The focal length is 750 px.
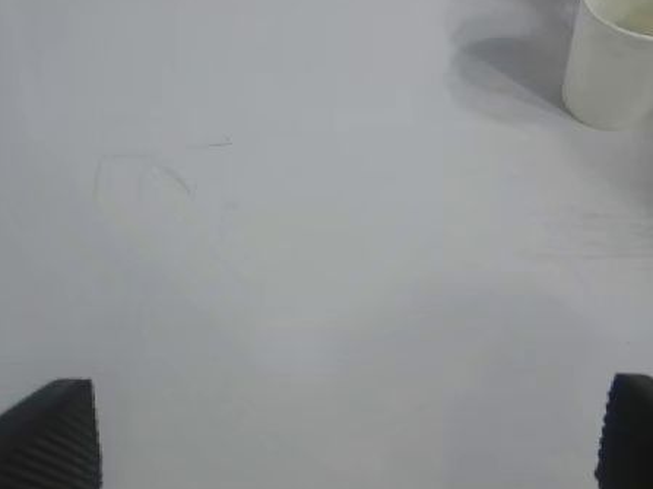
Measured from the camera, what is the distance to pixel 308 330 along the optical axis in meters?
0.373

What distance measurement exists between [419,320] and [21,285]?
8.02 inches

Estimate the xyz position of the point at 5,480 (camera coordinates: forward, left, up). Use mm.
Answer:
(95, 40, -29)

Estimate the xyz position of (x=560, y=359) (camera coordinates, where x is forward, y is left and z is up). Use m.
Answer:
(0.362, -0.114, -0.056)

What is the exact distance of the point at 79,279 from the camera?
1.289 ft

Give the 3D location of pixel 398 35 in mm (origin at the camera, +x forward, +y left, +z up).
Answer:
(487, -46, 135)

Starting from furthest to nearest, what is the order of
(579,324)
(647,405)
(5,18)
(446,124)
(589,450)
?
(5,18), (446,124), (579,324), (589,450), (647,405)

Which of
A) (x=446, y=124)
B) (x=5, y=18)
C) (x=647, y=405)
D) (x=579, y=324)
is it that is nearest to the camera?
(x=647, y=405)

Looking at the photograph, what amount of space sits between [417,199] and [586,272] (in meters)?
0.098

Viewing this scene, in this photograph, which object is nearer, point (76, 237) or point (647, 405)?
point (647, 405)

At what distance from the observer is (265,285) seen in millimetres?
388

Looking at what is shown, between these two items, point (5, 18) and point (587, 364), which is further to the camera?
point (5, 18)

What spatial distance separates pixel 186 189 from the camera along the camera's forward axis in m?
0.423

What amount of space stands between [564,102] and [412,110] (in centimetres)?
9.3

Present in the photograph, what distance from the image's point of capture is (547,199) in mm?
415

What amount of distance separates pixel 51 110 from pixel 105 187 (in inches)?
2.78

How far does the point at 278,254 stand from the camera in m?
0.397

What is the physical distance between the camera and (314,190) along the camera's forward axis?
42.0 cm

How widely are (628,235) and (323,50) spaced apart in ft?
0.716

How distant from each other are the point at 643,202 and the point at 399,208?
13.6cm

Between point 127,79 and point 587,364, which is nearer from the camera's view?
point 587,364

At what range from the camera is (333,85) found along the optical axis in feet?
1.523

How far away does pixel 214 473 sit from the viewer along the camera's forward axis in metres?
0.336
